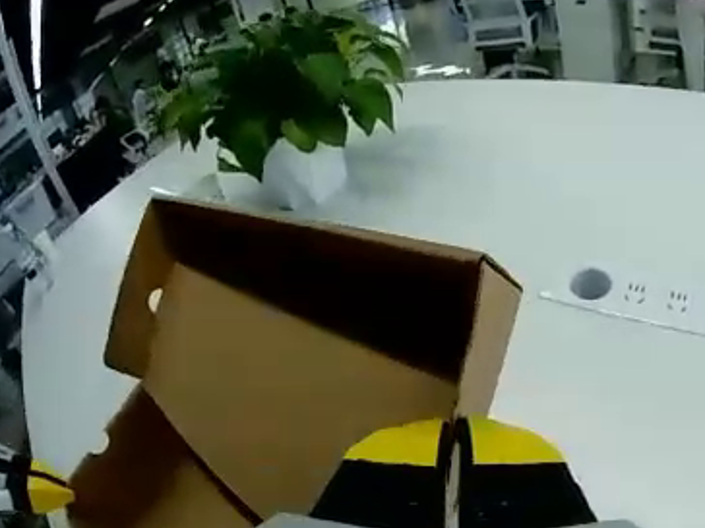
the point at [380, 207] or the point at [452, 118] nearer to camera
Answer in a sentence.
Comparing the point at [380, 207] and the point at [452, 118], the smaller distance from the camera belongs to the point at [380, 207].
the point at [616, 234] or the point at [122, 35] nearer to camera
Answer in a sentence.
Comparing the point at [616, 234] and the point at [122, 35], the smaller distance from the camera belongs to the point at [616, 234].
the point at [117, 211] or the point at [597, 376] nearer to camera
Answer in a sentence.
Comparing the point at [117, 211] and the point at [597, 376], the smaller distance from the camera belongs to the point at [597, 376].
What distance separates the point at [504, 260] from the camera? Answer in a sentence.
From where the picture was taken, the point at [504, 260] is about 40.7 cm away.
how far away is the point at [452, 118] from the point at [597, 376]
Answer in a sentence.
Going straight from the point at [597, 376] to the point at [452, 118] covers 61.0 cm.
